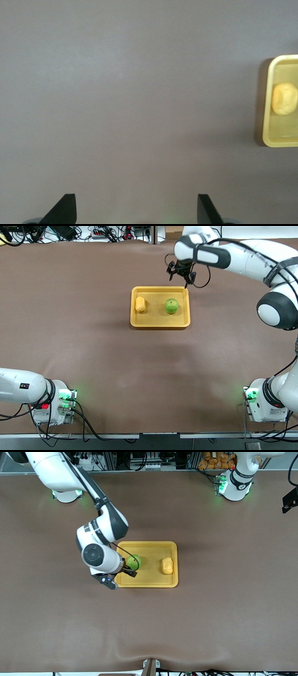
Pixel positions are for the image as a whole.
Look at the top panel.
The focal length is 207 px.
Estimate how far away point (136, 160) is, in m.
0.657
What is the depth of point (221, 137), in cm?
62.8
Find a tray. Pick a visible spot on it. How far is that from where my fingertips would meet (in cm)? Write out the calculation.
Where the fingertips would meet: pixel (136, 207), depth ≈ 16.4 cm
Tray: pixel (268, 139), depth ≈ 61.0 cm
Forward = object depth − fingertip depth = 61.0 − 16.4 = 44.6 cm
Right of the fingertips ≈ 36.1 cm
Down from the fingertips ≈ -3.3 cm
Distance = √(forward² + right² + down²) = √(44.6² + 36.1² + (-3.3)²) = 57.5 cm
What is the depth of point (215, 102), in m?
0.608
